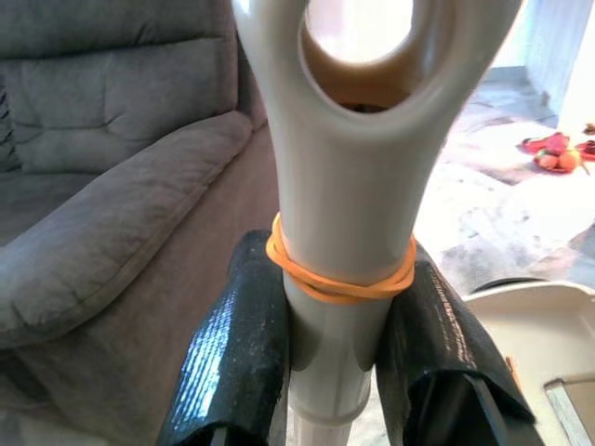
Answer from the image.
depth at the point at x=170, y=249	67 cm
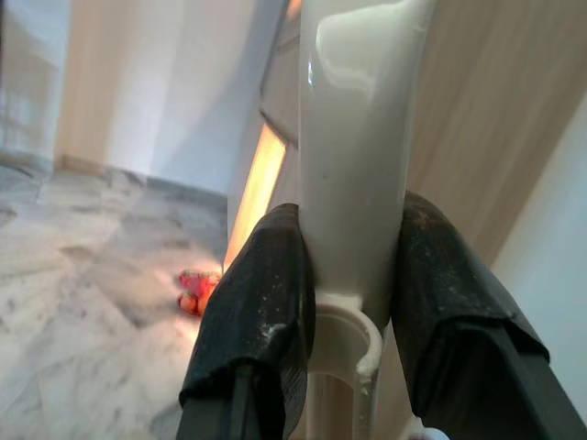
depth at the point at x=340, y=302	7 cm
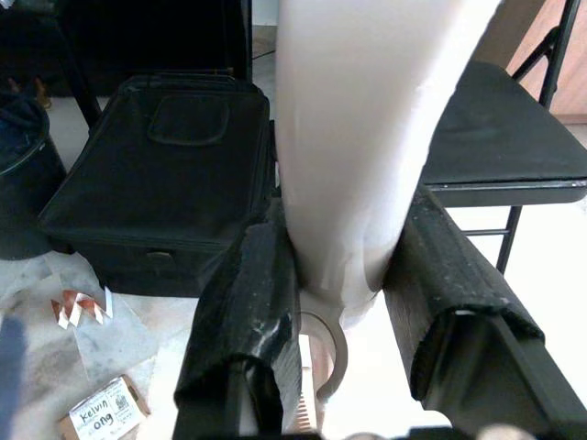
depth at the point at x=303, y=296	8 cm
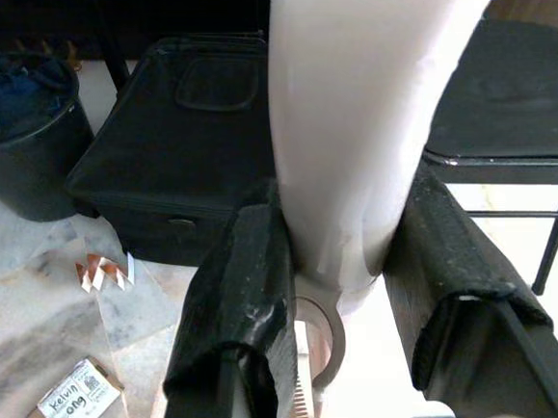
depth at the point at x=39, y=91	80 cm
